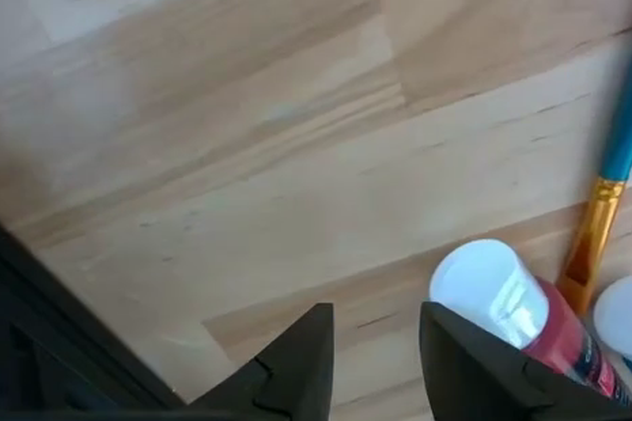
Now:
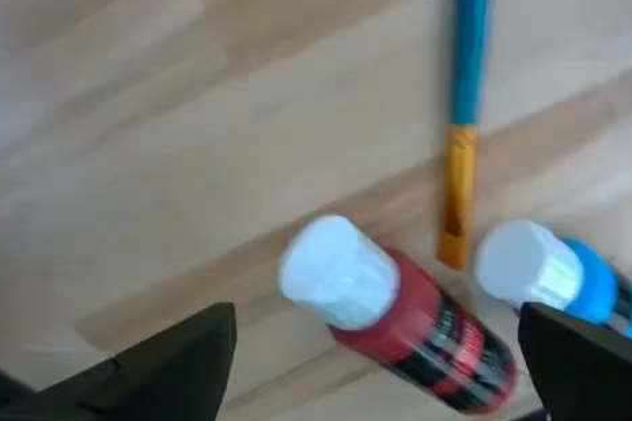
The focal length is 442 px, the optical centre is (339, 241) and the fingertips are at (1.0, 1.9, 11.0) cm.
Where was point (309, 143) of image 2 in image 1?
[458, 181]
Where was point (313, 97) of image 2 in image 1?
[472, 140]
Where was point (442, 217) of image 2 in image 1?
[565, 264]
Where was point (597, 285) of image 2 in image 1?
out of view
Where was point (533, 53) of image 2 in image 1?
out of view
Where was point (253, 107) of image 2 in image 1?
[415, 145]
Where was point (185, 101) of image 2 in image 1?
[356, 135]
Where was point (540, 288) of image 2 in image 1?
out of view
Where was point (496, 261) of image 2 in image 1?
[620, 315]
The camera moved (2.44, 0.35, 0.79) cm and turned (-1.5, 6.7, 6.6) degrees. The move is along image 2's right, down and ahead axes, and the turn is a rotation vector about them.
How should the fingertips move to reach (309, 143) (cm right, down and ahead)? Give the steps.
In image 1: (458, 181)
Lens distortion: small
With the camera's turn undone = (458, 181) rotated by (1.5, -6.7, -6.6) degrees = (396, 161)
Shift in x = 396 − 309 = 87 px
Pixels from centre = 396 − 339 = 57 px
Depth = (focal length × move right − pixels from centre × move ahead) / shift = (442 × 2.44 − 57 × 0.79) / 87 = (1078.48 − 45.03) / 87 = 1033.45 / 87 = 11.9 cm
Right of the camera = (x − centre x) × depth / focal length = (309 − 339) × 11.9 / 442 = -0.8 cm
Down from the camera = (y − centre y) × depth / focal length = (143 − 241) × 11.9 / 442 = -2.6 cm
From the fingertips = (right, down, depth) − fingertips = (-0.8, -2.6, 11.9) − (1.0, 1.9, 11.0) = (-1.8, -4.5, 0.9) cm
Is that point where the fingertips would close? no
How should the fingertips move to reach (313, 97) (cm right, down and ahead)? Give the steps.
In image 1: (472, 140)
Lens distortion: small
With the camera's turn undone = (472, 140) rotated by (1.5, -6.7, -6.6) degrees = (405, 119)
Shift in x = 405 − 313 = 92 px
Pixels from centre = 405 − 339 = 66 px
Depth = (focal length × move right − pixels from centre × move ahead) / shift = (442 × 2.44 − 66 × 0.79) / 92 = (1078.48 − 52.14) / 92 = 1026.34 / 92 = 11.2 cm
Right of the camera = (x − centre x) × depth / focal length = (313 − 339) × 11.2 / 442 = -0.7 cm
Down from the camera = (y − centre y) × depth / focal length = (97 − 241) × 11.2 / 442 = -3.6 cm
From the fingertips = (right, down, depth) − fingertips = (-0.7, -3.6, 11.2) − (1.0, 1.9, 11.0) = (-1.7, -5.5, 0.2) cm
Is that point where the fingertips would close? no
